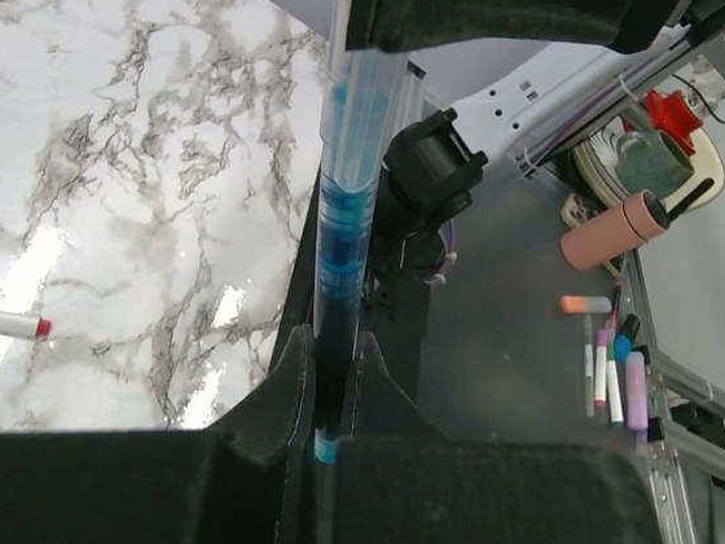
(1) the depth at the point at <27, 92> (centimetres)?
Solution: Around 39.8 cm.
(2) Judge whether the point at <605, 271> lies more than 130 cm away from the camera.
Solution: no
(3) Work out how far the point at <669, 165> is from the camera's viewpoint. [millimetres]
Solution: It's 810 mm away.
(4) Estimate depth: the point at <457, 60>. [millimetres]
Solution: Its depth is about 726 mm.
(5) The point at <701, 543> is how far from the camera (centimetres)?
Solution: It's about 71.0 cm away.
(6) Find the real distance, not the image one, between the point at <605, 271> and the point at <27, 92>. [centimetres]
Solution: 78.8 cm
